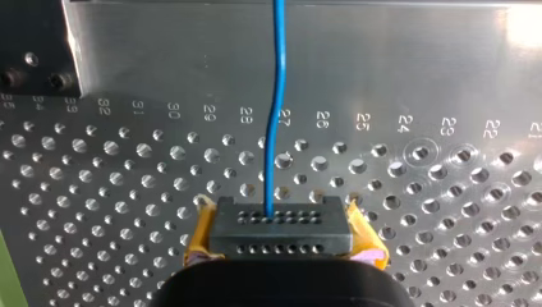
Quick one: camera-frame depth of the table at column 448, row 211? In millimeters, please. Looks like 206 mm.
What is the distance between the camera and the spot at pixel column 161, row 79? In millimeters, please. Roughly 201 mm from the viewpoint.
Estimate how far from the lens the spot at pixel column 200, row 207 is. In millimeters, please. I'd say 230 mm.
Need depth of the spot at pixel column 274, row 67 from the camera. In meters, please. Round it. The depth is 0.19 m.
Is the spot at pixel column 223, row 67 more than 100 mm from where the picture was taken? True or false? True
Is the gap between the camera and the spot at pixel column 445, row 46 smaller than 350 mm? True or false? True
